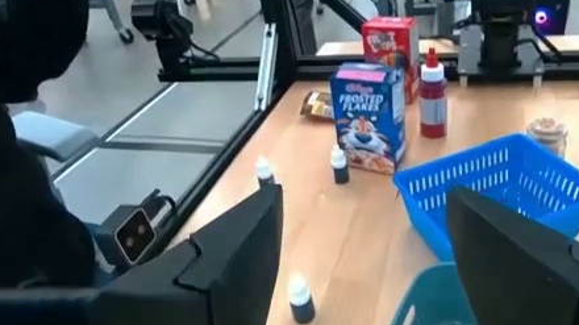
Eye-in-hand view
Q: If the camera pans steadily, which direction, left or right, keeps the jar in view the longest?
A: Right.
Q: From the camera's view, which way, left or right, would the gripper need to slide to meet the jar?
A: Right.
